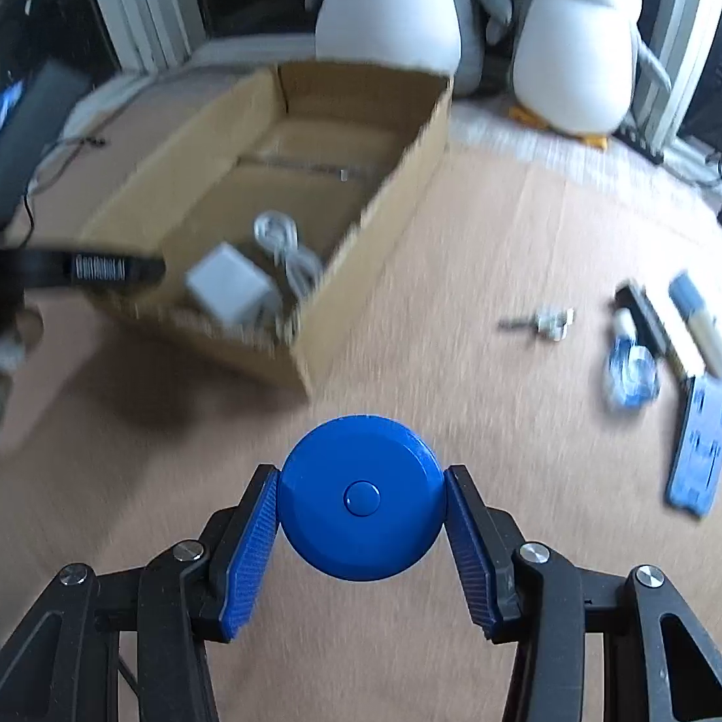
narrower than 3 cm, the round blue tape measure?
No
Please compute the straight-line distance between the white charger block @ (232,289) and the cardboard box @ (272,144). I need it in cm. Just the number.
18.2
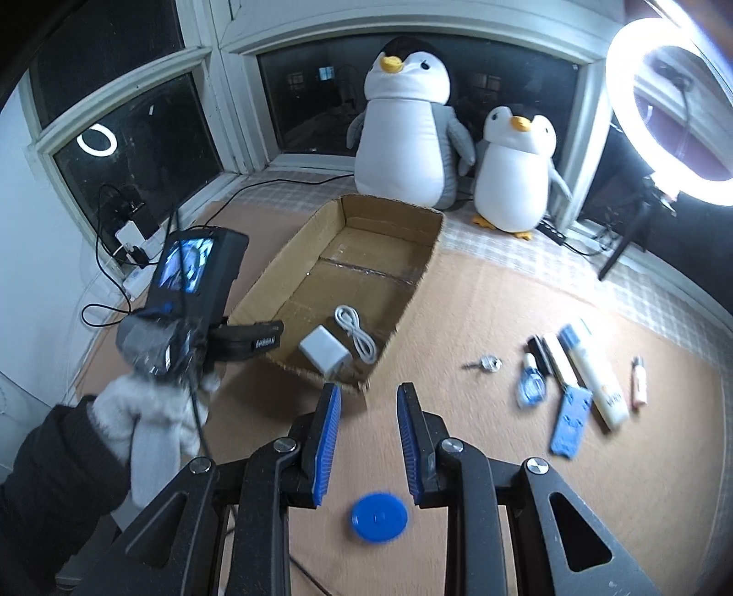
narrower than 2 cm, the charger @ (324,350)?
No
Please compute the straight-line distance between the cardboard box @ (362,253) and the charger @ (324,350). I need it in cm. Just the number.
17.2
